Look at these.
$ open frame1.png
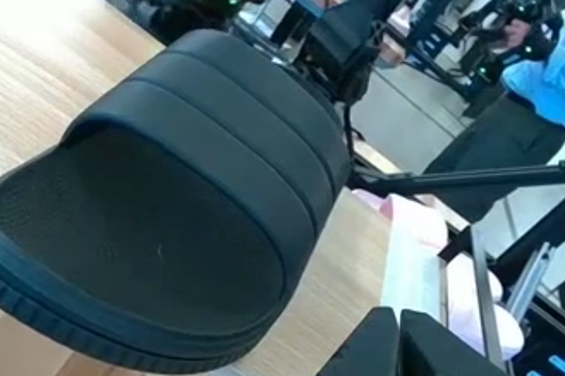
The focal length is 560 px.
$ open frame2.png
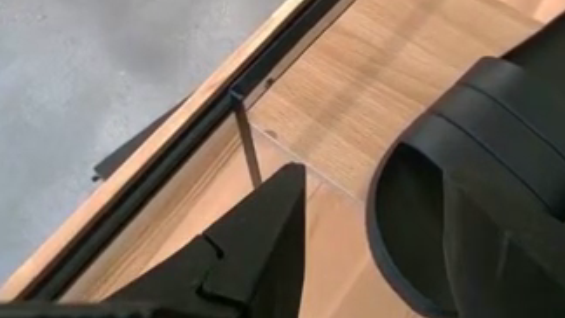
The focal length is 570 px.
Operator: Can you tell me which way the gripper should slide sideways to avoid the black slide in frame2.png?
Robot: left
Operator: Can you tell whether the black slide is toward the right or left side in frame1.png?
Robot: left
